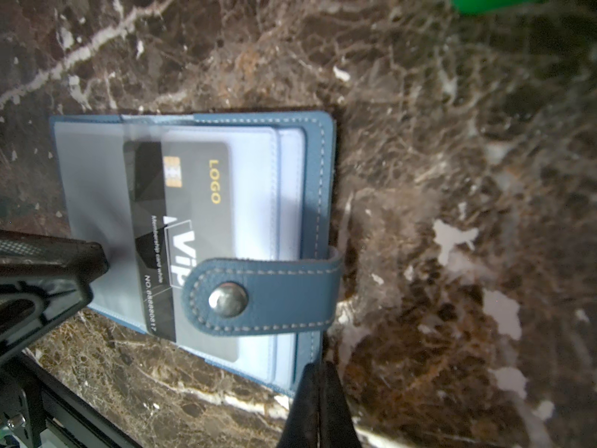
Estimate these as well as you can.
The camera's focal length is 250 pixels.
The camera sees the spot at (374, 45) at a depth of 0.074 meters.
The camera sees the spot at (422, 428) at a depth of 0.083 meters.
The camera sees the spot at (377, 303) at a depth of 0.085 meters.
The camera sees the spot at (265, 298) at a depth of 0.070 meters.
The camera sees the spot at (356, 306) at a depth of 0.088 meters.
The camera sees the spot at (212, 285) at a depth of 0.068 meters.
